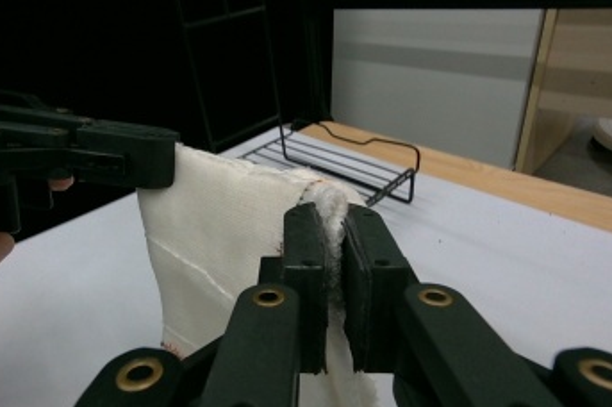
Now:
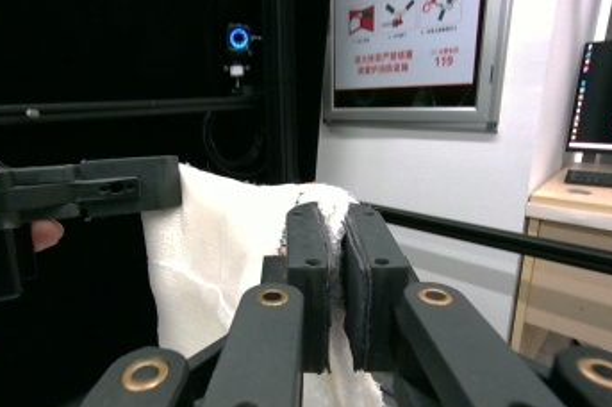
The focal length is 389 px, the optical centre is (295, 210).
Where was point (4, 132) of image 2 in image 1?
out of view
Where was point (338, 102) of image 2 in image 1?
out of view
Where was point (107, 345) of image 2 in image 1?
hidden
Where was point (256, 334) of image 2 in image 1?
on the gripper
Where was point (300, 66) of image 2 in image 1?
out of view
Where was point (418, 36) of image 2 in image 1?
out of view
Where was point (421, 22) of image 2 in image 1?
out of view
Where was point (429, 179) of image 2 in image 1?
out of view
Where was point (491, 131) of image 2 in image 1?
out of view
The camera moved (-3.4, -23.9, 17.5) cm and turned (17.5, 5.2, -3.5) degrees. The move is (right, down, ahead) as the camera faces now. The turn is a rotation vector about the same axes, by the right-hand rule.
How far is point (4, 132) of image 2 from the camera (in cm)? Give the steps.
In image 1: out of view, so can't triangulate
Depth ≈ 88.5 cm
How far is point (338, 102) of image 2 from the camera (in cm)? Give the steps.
In image 1: out of view, so can't triangulate
Depth ≈ 143.5 cm
